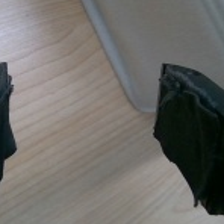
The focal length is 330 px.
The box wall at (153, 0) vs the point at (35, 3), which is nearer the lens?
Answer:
The box wall at (153, 0).
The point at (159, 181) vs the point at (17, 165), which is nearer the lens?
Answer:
The point at (17, 165).
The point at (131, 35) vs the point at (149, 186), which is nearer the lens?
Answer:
The point at (131, 35).
